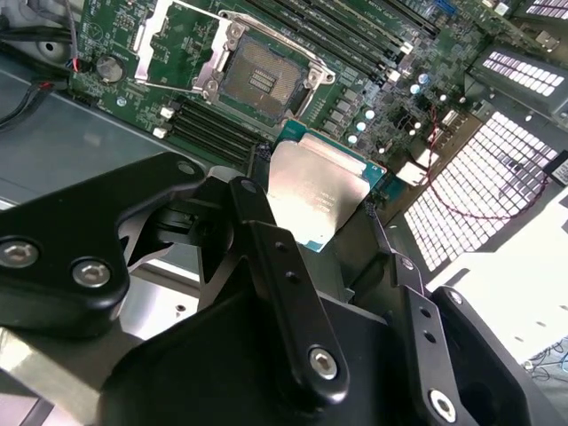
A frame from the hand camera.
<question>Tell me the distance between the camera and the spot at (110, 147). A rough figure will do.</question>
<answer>~0.28 meters</answer>
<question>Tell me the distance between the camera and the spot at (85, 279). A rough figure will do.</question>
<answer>~0.06 meters</answer>
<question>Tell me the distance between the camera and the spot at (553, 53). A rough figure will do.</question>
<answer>~0.21 meters</answer>
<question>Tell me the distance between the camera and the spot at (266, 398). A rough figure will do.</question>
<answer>~0.06 meters</answer>
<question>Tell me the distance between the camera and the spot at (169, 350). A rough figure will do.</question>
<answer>~0.06 meters</answer>
